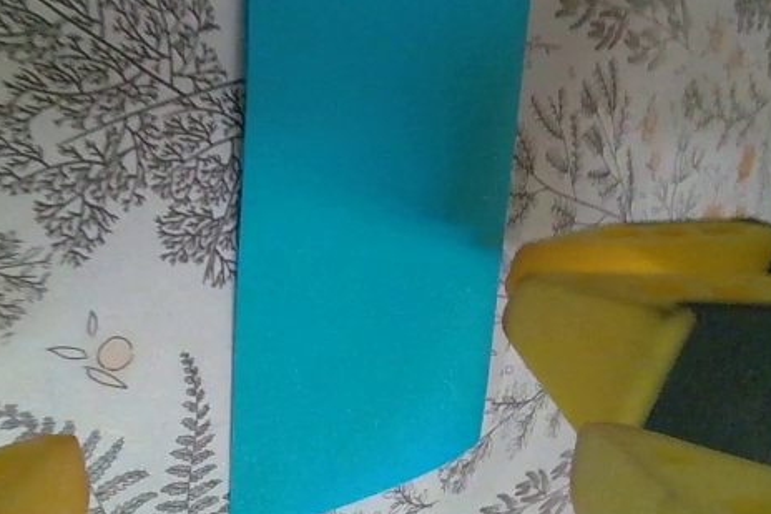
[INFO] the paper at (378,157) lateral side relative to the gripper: right
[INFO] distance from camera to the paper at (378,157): 16.6 cm
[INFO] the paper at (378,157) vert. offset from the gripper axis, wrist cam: up 1.5 cm
